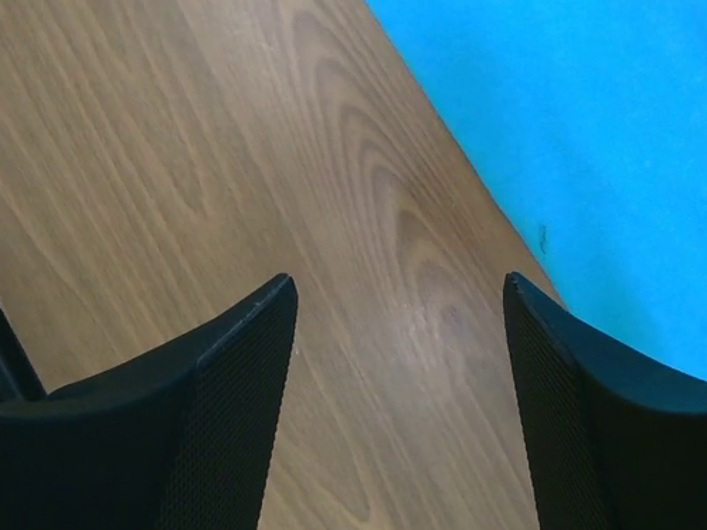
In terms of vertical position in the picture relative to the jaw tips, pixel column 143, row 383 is further down.
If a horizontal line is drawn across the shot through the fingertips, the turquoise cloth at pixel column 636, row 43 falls above it.
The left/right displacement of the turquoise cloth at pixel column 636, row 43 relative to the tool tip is 0.08 metres right.
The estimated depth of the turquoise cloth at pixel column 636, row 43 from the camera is 0.20 metres.
